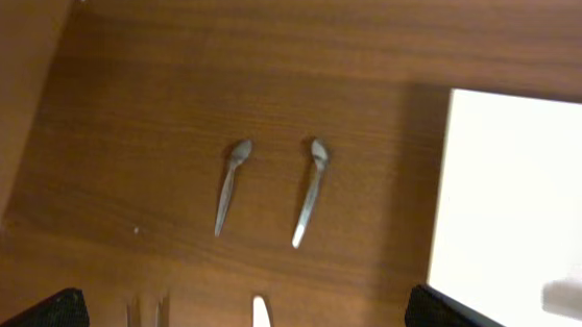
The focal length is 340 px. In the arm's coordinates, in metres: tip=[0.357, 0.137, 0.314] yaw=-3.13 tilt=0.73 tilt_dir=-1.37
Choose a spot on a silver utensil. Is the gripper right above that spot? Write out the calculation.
Silver utensil: pixel (242, 149)
Spot straight below the gripper: (294, 280)
Error right in the image ~ -0.065 m
Error up in the image ~ 0.170 m
Image right, in the arm's axes = (cos(yaw), sin(yaw)) = (cos(-3.13), sin(-3.13)) = (-1.000, -0.012)
Image up, in the arm's axes = (-sin(yaw), cos(yaw)) = (0.012, -1.000)
Move = error right * image right + error up * image up = -0.065 * (-1.000, -0.012) + 0.170 * (0.012, -1.000) = (0.067, -0.169) m
Goal = tip + move = (0.357, 0.137) + (0.067, -0.169) = (0.424, -0.032) m
Length of the move = sqrt(0.067**2 + (-0.169)**2) = 0.182 m
Lined up (within 0.02 m)? 0.182 >= 0.02, so no
